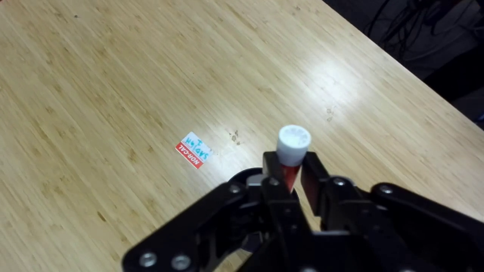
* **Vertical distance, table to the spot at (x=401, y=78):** 0 millimetres
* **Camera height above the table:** 420 millimetres
